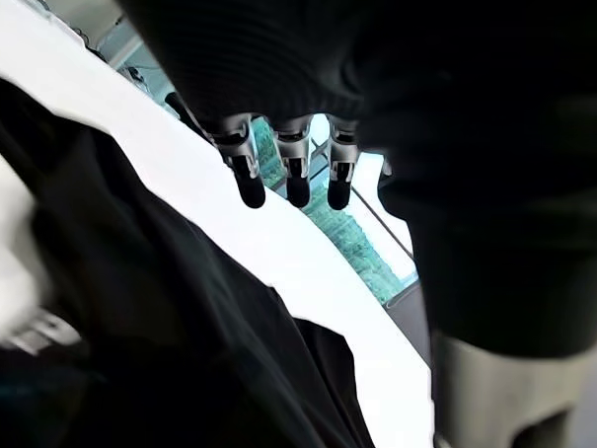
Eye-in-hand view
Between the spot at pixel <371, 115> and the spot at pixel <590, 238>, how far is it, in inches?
Roughly 1.8 in in a straight line.
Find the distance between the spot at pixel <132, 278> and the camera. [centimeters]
Looks like 20.2 cm.
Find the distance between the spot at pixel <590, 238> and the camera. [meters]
The depth is 0.050 m.
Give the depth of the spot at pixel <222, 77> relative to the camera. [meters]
0.076 m or so.
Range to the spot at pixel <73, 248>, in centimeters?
I'd say 19.3 cm.
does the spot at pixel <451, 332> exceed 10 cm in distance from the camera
no
